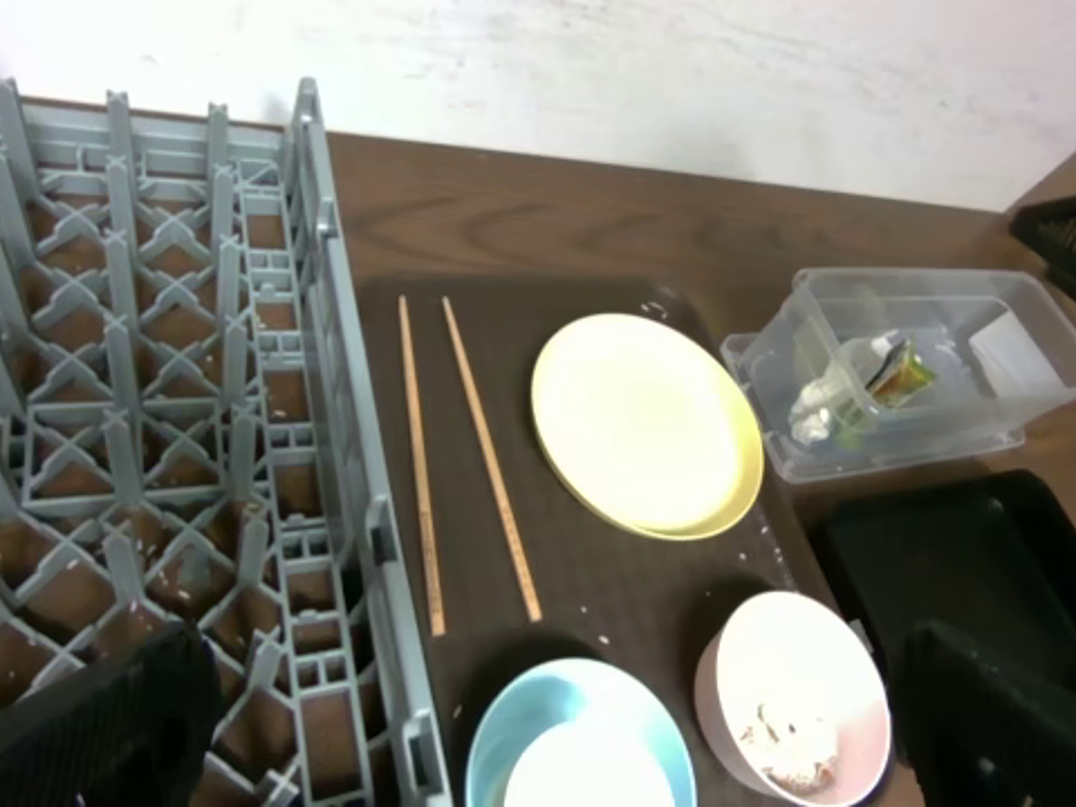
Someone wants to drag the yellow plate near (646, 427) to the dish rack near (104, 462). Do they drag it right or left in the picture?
left
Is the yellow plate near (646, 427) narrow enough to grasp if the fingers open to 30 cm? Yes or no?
yes
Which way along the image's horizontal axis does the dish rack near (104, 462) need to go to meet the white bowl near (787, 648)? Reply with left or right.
right
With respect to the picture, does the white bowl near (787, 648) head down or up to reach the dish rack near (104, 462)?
up
